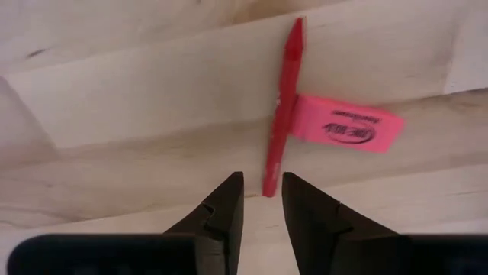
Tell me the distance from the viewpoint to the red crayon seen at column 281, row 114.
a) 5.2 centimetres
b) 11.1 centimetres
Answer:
b
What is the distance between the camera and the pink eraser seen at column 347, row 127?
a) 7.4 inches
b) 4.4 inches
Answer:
b
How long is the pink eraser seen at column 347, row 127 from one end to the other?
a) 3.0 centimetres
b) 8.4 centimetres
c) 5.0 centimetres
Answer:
c
